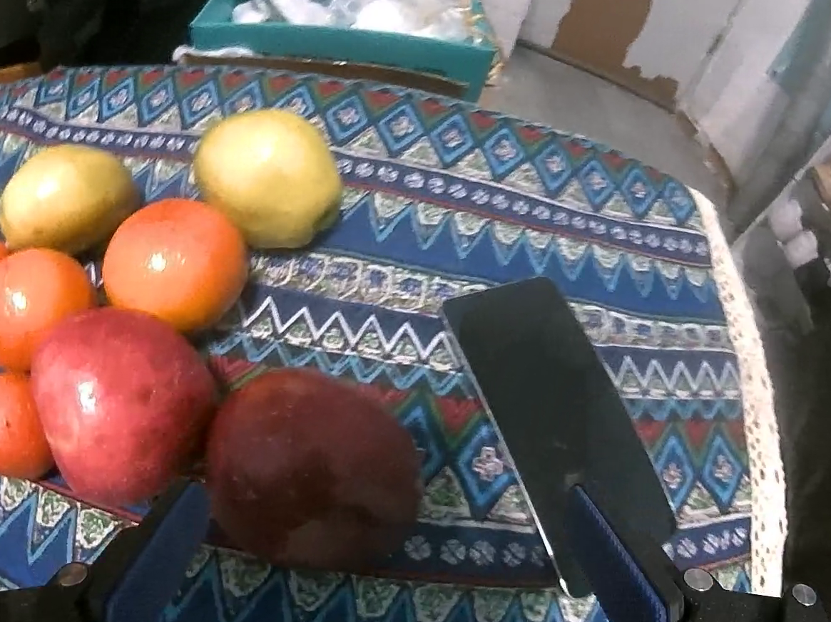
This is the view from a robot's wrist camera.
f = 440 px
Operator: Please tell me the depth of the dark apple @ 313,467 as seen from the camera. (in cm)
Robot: Its depth is about 12.2 centimeters.
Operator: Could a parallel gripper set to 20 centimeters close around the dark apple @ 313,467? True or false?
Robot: True.
